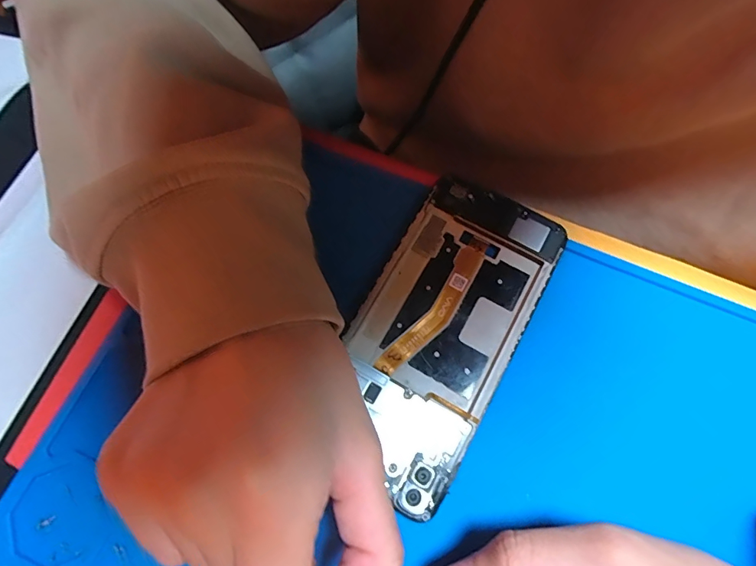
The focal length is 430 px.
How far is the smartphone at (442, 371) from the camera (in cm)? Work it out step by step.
Edge pixels: (538, 213), (396, 508)
Actual size parallel to the image plane ≈ 15.1 cm
Size in the image = √((538 − 396)² + (508 − 213)²) = 327 px
Depth = focal length × actual size ÷ size in the image = 430 × 15.1 ÷ 327 = 19.9 cm
